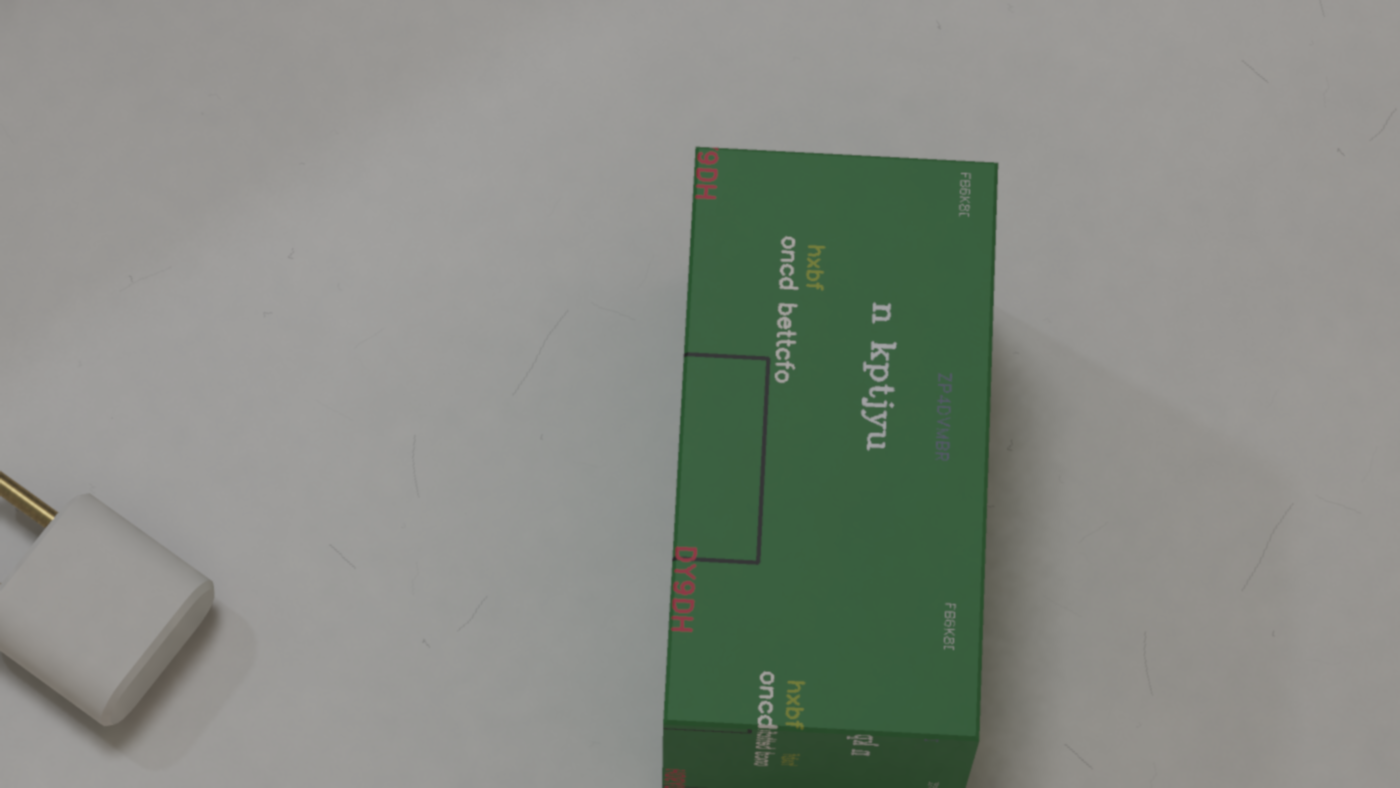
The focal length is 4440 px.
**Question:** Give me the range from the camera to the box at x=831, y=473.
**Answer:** 859 mm

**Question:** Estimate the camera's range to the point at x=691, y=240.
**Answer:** 874 mm

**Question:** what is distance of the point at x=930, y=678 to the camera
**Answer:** 846 mm

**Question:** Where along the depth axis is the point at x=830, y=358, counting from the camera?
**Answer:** 866 mm

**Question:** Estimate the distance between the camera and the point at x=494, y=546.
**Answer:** 934 mm

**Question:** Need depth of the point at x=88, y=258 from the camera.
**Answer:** 953 mm

